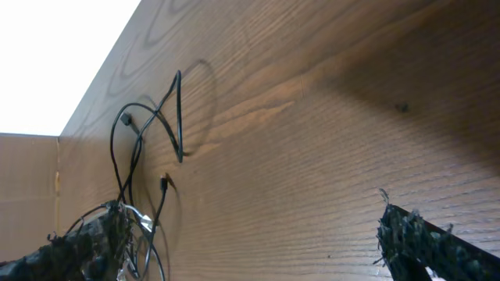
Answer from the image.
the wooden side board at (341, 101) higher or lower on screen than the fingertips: higher
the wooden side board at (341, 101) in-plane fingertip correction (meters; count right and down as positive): [+0.072, -0.015]
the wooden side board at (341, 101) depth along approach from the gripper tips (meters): 0.121
